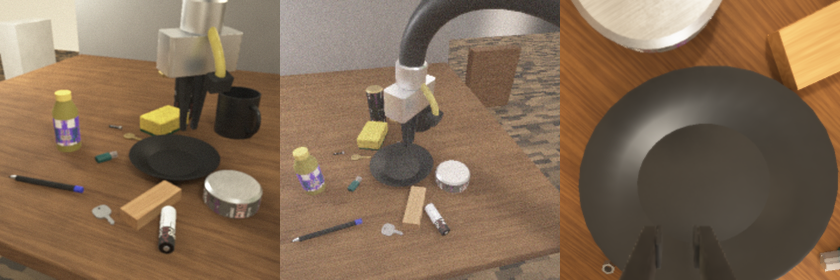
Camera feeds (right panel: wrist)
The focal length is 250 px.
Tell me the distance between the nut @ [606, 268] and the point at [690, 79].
17 cm

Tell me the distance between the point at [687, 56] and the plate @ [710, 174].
8 cm

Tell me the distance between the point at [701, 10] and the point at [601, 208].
14 cm

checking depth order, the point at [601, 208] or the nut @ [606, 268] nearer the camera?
the point at [601, 208]

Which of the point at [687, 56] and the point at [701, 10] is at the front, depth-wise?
the point at [701, 10]

